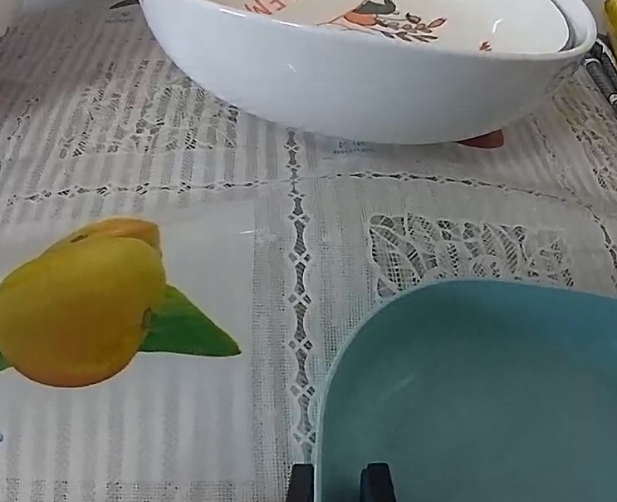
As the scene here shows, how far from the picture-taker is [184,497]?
0.118 metres

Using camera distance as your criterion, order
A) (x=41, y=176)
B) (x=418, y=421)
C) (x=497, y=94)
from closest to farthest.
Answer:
(x=418, y=421) → (x=497, y=94) → (x=41, y=176)

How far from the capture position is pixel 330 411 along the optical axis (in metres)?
0.117

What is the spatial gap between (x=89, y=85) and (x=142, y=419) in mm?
168

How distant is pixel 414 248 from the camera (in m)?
0.172

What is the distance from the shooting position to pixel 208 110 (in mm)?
214

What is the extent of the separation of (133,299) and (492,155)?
0.530 feet

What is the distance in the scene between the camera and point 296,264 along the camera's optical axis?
0.531 feet

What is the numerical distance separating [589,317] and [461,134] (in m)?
0.082

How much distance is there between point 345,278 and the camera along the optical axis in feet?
0.530

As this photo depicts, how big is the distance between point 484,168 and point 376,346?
0.115 m

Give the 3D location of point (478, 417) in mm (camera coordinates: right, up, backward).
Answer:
(47, -45, -131)

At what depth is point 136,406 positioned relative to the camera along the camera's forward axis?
0.131 m

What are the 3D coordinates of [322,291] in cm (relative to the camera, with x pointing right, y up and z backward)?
(0.4, -1.2, -15.8)

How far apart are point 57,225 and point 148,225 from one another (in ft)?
0.119

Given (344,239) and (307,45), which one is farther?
(344,239)

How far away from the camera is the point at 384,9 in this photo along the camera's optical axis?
0.859ft

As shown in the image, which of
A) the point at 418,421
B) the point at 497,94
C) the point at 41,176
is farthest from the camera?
the point at 41,176

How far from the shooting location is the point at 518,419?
0.132 m

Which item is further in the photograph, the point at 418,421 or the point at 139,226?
the point at 139,226

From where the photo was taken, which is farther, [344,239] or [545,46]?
[545,46]

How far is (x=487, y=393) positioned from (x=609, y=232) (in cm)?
10.5

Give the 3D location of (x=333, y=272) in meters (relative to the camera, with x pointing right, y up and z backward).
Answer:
(0.008, -0.007, -0.162)
